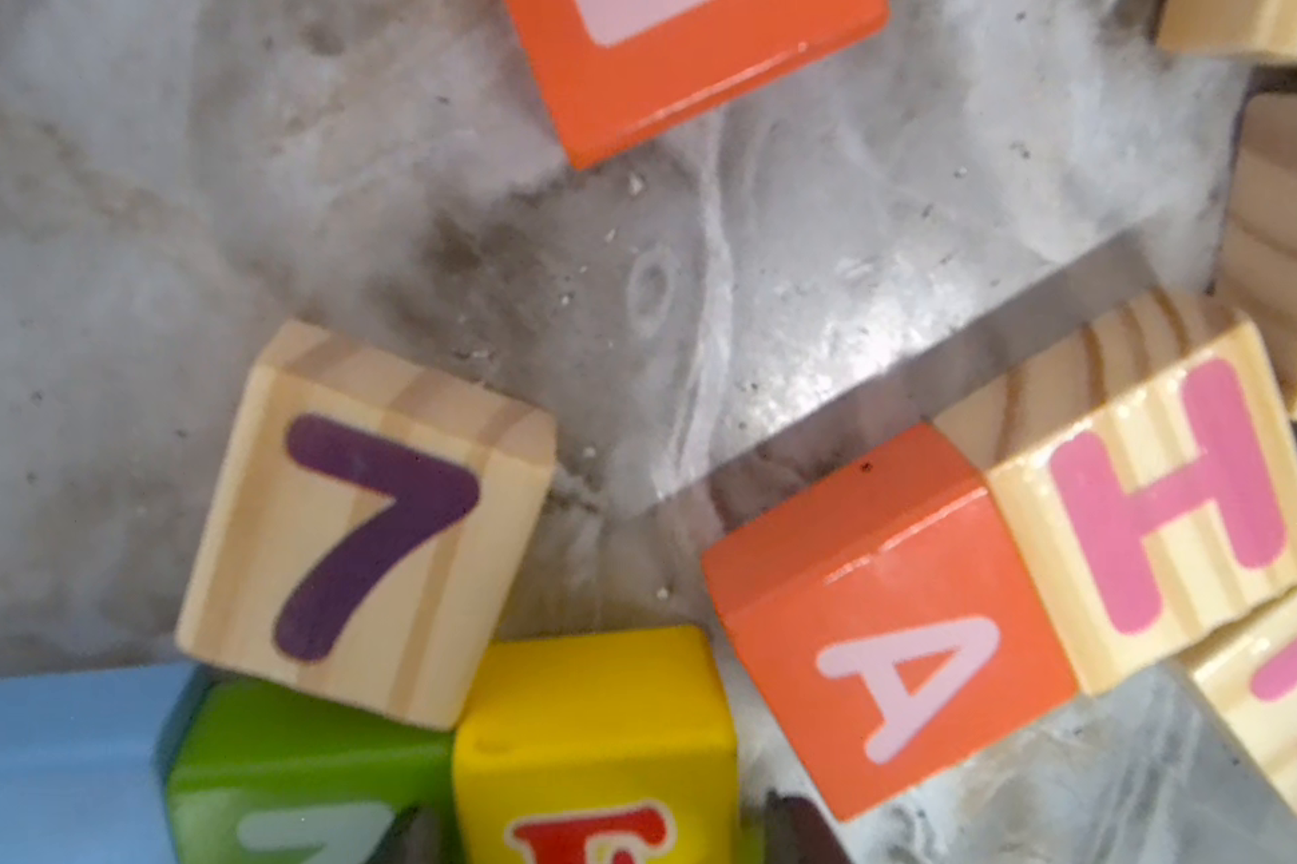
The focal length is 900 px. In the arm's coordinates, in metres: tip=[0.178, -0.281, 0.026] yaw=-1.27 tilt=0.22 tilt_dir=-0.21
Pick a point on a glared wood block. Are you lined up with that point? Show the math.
Glared wood block: at (381, 480)
Spot straight below the gripper: (614, 847)
Error right in the picture ≈ -0.021 m
Error up in the picture ≈ 0.039 m
Picture right, in the arm's axes = (cos(yaw), sin(yaw)) = (cos(-1.27), sin(-1.27)) = (0.296, -0.955)
Picture up, in the arm's axes = (-sin(yaw), cos(yaw)) = (0.955, 0.296)
Move = error right × picture right + error up × picture up = -0.021 × (0.296, -0.955) + 0.039 × (0.955, 0.296) = (0.031, 0.032) m
Goal = tip + move = (0.178, -0.281) + (0.031, 0.032) = (0.209, -0.249) m
Distance to move = √(0.031² + 0.032²) = 0.045 m
Lined up (within 0.02 m)? 0.045 ≥ 0.02, so no
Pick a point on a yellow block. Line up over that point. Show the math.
Yellow block: at (595, 730)
Spot straight below the gripper: (614, 847)
Error right in the picture ≈ -0.002 m
Error up in the picture ≈ 0.013 m
Picture right, in the arm's axes = (cos(yaw), sin(yaw)) = (cos(-1.27), sin(-1.27)) = (0.296, -0.955)
Picture up, in the arm's axes = (-sin(yaw), cos(yaw)) = (0.955, 0.296)
Move = error right × picture right + error up × picture up = -0.002 × (0.296, -0.955) + 0.013 × (0.955, 0.296) = (0.012, 0.006) m
Goal = tip + move = (0.178, -0.281) + (0.012, 0.006) = (0.190, -0.275) m
Distance to move = √(0.012² + 0.006²) = 0.013 m
Lined up before moving (within 0.02 m)? 0.013 < 0.02, so yes
